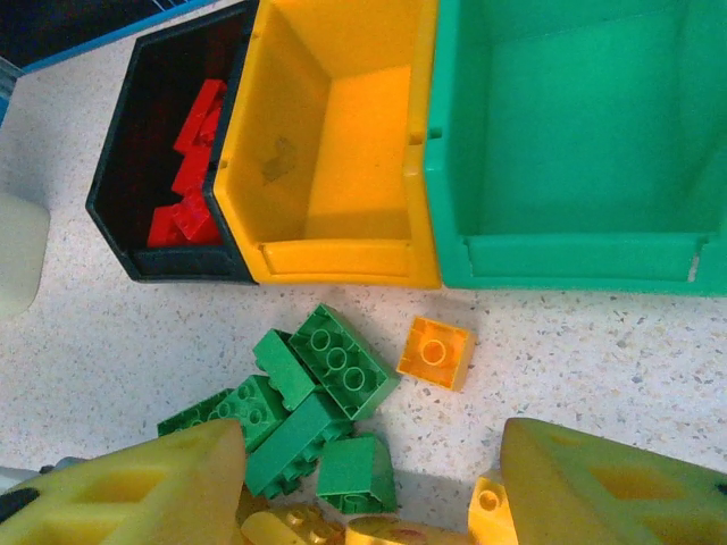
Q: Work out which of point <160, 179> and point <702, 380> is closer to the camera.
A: Point <702, 380>
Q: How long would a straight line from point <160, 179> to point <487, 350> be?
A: About 27.5 centimeters
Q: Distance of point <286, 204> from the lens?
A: About 29.1 centimeters
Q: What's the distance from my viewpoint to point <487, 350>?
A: About 23.9 centimeters
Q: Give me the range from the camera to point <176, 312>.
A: About 34.9 centimeters
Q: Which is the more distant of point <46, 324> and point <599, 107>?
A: Point <46, 324>
